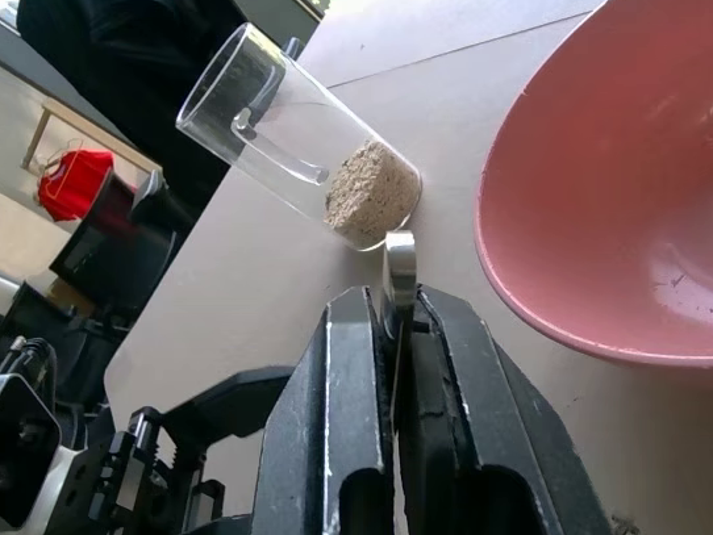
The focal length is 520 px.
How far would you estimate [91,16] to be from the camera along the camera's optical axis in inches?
32.31

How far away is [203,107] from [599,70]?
0.181 m

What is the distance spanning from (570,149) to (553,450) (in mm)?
143

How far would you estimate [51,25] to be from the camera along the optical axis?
84.6 centimetres

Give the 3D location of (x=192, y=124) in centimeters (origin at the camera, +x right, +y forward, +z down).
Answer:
(-8.5, 27.0, -7.5)

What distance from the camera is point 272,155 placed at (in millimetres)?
282

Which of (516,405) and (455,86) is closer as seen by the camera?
(516,405)

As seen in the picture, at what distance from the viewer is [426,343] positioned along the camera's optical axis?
7.6 centimetres

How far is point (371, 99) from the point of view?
16.94 inches

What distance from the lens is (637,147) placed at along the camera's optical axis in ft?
0.595

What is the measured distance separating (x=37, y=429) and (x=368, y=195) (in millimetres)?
188

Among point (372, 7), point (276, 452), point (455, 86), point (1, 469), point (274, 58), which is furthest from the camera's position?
point (372, 7)

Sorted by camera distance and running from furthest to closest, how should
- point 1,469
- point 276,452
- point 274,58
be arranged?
point 274,58 → point 1,469 → point 276,452

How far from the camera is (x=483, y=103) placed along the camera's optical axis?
30.5cm

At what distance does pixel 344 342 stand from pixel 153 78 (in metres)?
0.930

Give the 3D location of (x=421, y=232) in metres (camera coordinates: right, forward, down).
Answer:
(0.035, 0.287, -0.019)

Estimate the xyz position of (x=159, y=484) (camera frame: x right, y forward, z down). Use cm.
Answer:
(-7.3, 19.1, 8.1)

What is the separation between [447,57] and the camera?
0.369 meters

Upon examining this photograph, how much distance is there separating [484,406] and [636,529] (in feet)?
0.362

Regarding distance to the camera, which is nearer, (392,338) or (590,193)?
(392,338)

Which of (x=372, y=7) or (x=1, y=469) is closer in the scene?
(x=1, y=469)

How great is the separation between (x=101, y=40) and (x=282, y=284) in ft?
2.285

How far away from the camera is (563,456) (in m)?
0.061
